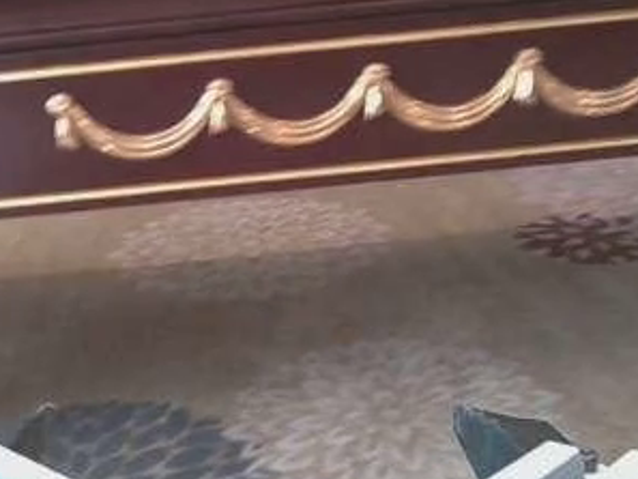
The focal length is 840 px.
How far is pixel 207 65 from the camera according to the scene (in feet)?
1.864

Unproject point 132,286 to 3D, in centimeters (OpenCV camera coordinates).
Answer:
(-27.5, 6.9, 121.3)

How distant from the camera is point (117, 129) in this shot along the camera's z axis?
0.577 m

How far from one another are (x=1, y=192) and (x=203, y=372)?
0.446 metres

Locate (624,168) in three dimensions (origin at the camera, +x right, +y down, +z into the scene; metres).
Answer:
(0.550, -0.131, 1.606)

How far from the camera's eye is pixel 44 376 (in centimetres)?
97.3

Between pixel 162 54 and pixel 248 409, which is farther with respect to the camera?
pixel 248 409

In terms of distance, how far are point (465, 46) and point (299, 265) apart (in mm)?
706

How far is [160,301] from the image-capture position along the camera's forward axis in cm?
116.0

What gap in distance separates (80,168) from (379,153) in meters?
0.214

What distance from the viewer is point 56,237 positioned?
56.13 inches

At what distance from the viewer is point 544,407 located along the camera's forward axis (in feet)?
2.888

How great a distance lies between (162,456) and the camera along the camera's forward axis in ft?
2.704

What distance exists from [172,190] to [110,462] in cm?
34.8

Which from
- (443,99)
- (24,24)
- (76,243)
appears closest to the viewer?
(24,24)

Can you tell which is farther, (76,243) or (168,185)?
(76,243)

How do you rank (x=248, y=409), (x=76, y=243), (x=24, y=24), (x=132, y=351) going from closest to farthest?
(x=24, y=24) < (x=248, y=409) < (x=132, y=351) < (x=76, y=243)

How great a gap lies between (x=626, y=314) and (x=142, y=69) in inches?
28.71

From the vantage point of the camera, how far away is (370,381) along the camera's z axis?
940 millimetres

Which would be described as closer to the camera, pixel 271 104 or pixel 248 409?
pixel 271 104

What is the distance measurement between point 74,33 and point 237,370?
0.525 meters

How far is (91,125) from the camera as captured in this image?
572mm

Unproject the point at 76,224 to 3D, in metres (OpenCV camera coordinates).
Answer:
(-0.439, -0.028, 1.483)
